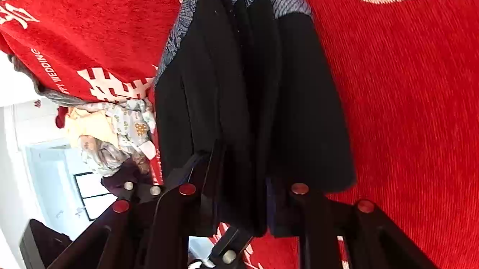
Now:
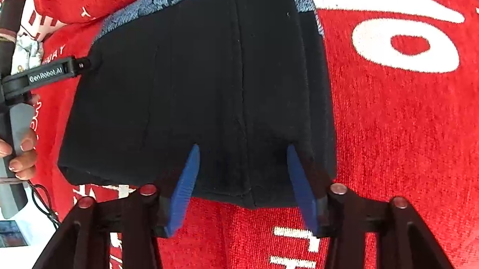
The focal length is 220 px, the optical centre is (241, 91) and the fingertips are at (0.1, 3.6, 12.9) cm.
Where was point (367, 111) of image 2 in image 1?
[394, 81]
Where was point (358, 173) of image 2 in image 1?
[399, 171]
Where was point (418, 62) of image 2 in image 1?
out of view
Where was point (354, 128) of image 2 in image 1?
[383, 110]
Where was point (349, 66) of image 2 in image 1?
[357, 25]
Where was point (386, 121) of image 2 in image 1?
[425, 88]
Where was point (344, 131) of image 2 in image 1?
[372, 117]
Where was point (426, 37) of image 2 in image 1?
out of view
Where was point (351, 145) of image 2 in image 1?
[384, 134]
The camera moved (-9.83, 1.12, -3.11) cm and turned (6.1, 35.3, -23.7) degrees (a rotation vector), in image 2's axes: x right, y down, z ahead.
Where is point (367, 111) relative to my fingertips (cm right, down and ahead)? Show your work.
Match in image 1: (394, 81)
Lens distortion: significant, but it mostly cancels in the depth
Corrected for the turn = (394, 81) rotated by (-6.1, -35.3, 23.7) degrees = (231, 131)
Disparity in x = 231 - 367 = -136 px
Pixels from centre = 231 - 241 = -10 px
Depth = (focal length * move right - pixels from centre * move ahead) / disparity = (220 * (-9.83) - (-10) * (-3.11)) / (-136) = (-2162.6 - 31.1) / (-136) = -2193.7 / (-136) = 16.1 cm
Right of the camera ~ 10.4 cm
Down from the camera ~ 1.6 cm
Offset = (right, down, depth) - fingertips = (10.4, 1.6, 16.1) - (0.1, 3.6, 12.9) = (10.3, -2.0, 3.2) cm
Would the fingertips close on that exact spot? no
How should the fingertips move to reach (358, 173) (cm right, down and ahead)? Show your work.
Match in image 1: (399, 171)
Lens distortion: significant, but it mostly cancels in the depth
Corrected for the turn = (399, 171) rotated by (-6.1, -35.3, 23.7) degrees = (206, 209)
Disparity in x = 206 - 358 = -152 px
Pixels from centre = 206 - 241 = -35 px
Depth = (focal length * move right - pixels from centre * move ahead) / disparity = (220 * (-9.83) - (-35) * (-3.11)) / (-152) = (-2162.6 - 108.85) / (-152) = -2271.45 / (-152) = 14.9 cm
Right of the camera ~ 9.3 cm
Down from the camera ~ 6.5 cm
Offset = (right, down, depth) - fingertips = (9.3, 6.5, 14.9) - (0.1, 3.6, 12.9) = (9.2, 2.9, 2.0) cm
Would the fingertips close on that exact spot? no
